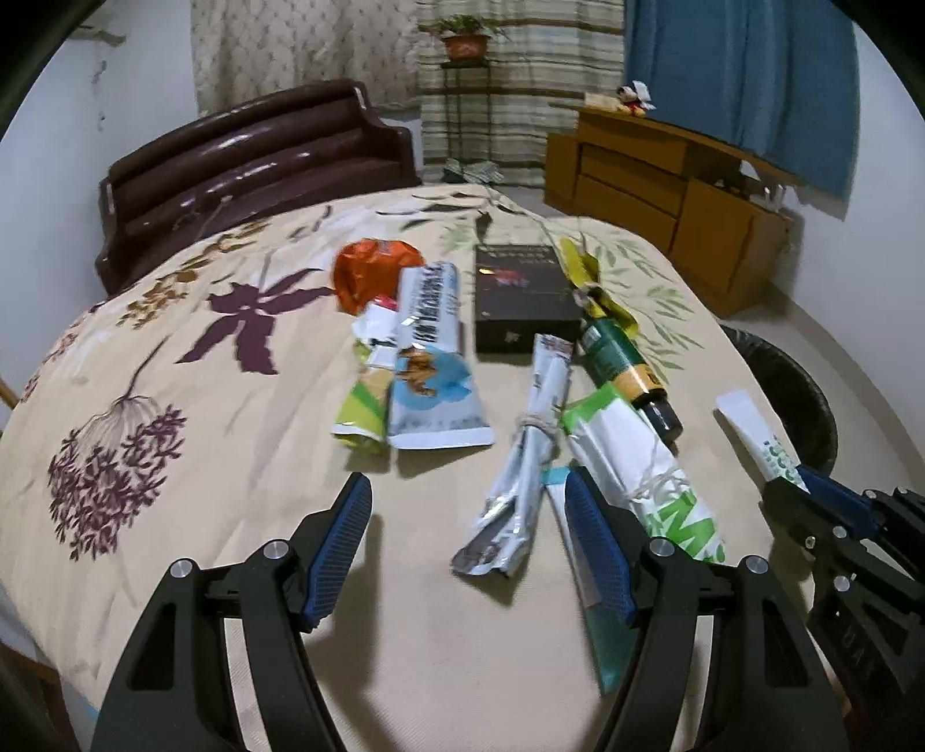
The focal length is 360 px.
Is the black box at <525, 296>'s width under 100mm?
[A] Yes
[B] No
[A]
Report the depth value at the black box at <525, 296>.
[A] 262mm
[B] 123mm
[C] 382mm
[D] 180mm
[D]
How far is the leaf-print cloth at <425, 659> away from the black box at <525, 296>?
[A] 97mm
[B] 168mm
[B]
